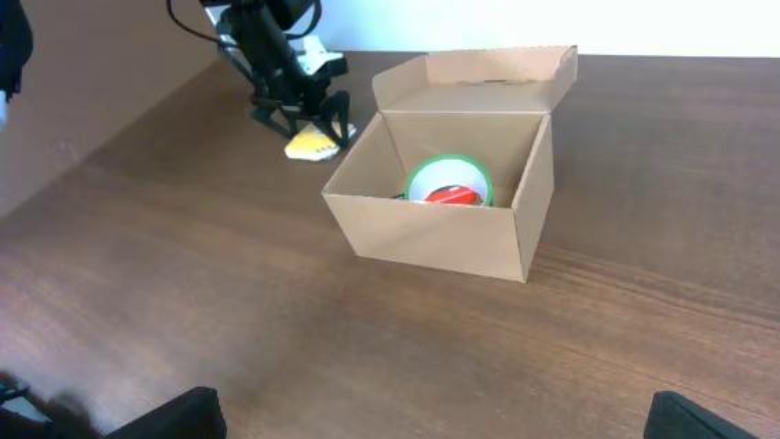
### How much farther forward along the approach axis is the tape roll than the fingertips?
The tape roll: 387 mm.

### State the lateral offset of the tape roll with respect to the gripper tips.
Something like 9 mm to the right.

